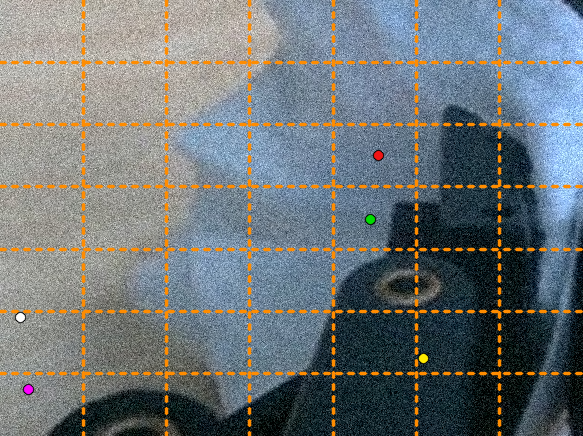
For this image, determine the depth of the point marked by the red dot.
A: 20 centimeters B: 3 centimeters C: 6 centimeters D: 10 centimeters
D
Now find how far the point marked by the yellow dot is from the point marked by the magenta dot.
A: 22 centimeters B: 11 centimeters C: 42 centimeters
B
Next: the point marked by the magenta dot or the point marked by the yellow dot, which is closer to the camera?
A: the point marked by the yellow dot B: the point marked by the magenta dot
A
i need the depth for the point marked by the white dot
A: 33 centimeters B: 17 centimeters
B
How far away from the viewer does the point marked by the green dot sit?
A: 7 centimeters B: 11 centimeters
B
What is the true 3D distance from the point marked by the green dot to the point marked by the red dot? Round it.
1 centimeter
